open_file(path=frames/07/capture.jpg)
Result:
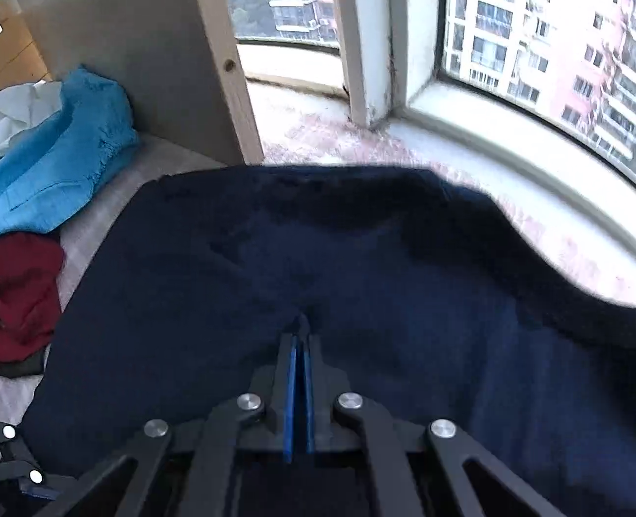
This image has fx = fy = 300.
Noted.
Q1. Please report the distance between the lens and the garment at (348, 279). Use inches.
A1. It's 5.6 inches away.

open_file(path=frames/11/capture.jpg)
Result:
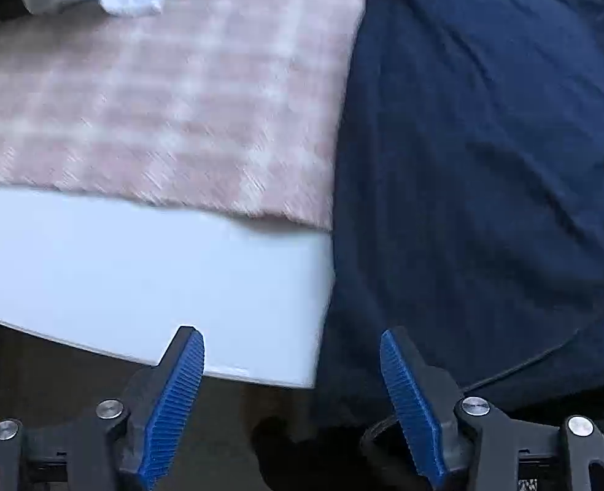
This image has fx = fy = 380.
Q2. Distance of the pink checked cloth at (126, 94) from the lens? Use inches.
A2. Roughly 7.6 inches from the viewpoint.

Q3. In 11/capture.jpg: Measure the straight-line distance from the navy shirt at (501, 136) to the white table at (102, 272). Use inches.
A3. It's about 10.5 inches.

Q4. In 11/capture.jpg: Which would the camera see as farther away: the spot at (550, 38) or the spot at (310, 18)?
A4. The spot at (550, 38) is further.

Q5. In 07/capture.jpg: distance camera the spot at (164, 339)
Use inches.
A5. Roughly 5.0 inches.

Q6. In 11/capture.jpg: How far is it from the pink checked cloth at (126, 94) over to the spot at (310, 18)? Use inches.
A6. 5.5 inches or so.

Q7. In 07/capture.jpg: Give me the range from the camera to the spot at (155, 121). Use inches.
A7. About 8.6 inches.

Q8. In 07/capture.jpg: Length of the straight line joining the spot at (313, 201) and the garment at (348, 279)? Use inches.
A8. Straight line: 2.0 inches.

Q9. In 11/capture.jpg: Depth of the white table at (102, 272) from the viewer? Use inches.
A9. Roughly 6.6 inches from the viewpoint.

